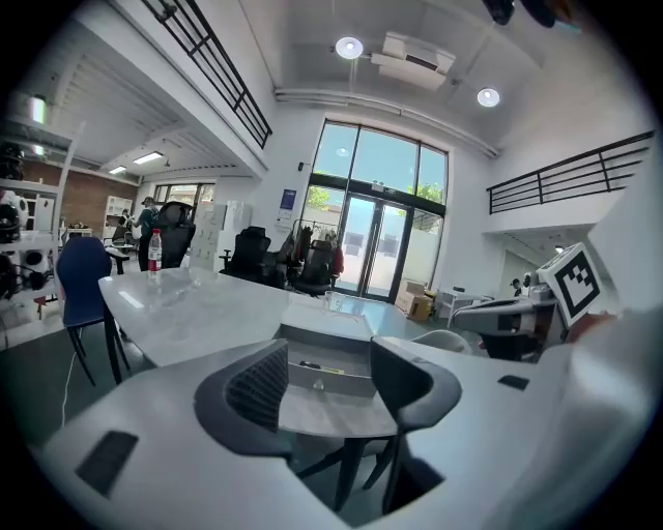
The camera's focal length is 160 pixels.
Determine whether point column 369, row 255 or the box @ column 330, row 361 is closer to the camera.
The box @ column 330, row 361.
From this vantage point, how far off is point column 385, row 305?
11.2 ft.
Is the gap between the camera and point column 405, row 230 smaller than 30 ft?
Yep.
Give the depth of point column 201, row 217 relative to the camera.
9.3 ft.
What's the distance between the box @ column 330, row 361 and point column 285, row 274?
9.6 ft.
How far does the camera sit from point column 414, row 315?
9.3 ft.
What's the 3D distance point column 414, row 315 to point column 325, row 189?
11.2 ft.
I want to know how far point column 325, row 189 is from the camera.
11.6 ft.
